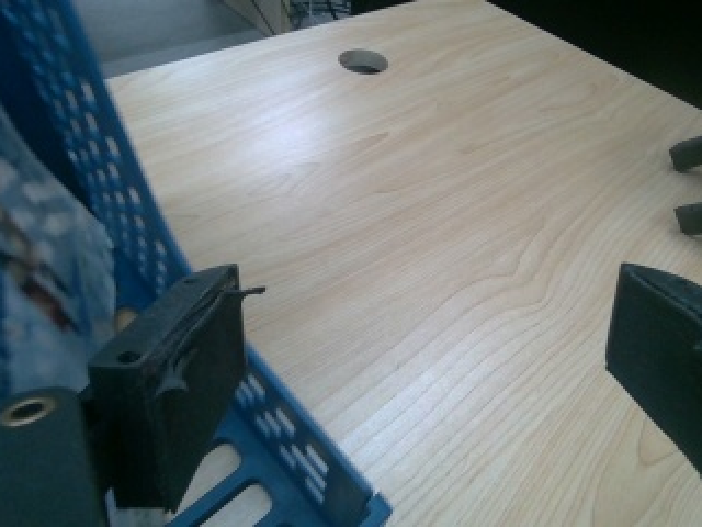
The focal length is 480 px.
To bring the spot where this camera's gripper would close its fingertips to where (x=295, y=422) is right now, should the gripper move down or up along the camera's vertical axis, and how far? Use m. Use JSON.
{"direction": "down", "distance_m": 0.043}

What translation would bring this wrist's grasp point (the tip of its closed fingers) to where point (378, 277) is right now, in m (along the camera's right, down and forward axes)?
(0.002, 0.001, 0.183)

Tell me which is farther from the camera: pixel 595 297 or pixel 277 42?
pixel 277 42

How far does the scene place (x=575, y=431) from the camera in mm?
240

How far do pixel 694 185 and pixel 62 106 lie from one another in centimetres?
45.2

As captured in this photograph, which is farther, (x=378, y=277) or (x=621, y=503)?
(x=378, y=277)

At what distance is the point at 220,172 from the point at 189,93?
108mm

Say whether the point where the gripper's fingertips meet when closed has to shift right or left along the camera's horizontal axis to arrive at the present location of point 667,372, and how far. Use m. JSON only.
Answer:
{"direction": "right", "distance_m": 0.037}

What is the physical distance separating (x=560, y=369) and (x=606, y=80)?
0.379m

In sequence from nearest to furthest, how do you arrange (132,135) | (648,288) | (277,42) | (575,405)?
(648,288) → (575,405) → (132,135) → (277,42)

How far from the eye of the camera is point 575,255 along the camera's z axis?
32.2 centimetres

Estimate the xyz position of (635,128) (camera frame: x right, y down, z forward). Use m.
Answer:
(0.271, -0.129, 0.437)

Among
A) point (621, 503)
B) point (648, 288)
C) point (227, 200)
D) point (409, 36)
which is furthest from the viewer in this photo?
point (409, 36)

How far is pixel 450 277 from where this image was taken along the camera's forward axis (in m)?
0.300

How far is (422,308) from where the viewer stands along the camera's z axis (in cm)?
28.4

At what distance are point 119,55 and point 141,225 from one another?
1.654m

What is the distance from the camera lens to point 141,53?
158.8 cm

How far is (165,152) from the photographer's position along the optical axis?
356 millimetres

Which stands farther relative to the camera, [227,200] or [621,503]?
[227,200]

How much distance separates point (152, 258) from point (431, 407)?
0.152 metres

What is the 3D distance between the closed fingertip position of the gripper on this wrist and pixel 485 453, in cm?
15.3

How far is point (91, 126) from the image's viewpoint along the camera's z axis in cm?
18.1

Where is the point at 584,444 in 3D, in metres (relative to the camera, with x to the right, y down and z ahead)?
(0.119, 0.092, 0.235)

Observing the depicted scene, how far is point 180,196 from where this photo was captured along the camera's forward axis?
329 millimetres

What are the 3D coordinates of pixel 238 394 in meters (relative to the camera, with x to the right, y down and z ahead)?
(-0.049, 0.057, 0.209)

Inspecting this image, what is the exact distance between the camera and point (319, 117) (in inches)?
15.81
